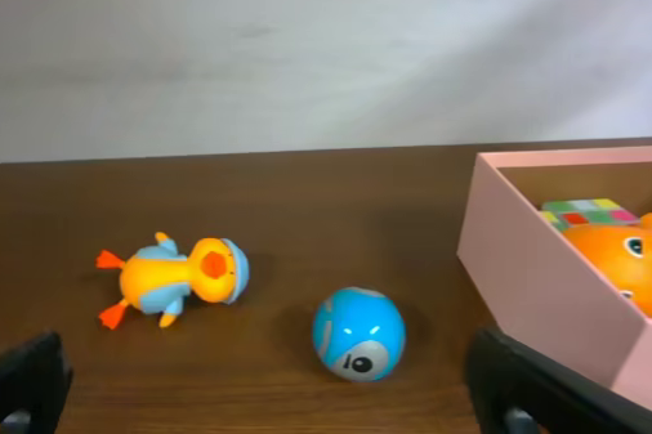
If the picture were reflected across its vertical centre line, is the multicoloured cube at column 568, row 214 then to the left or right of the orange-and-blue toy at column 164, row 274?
left
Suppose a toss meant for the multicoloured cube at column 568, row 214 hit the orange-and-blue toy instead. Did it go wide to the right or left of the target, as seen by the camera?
left
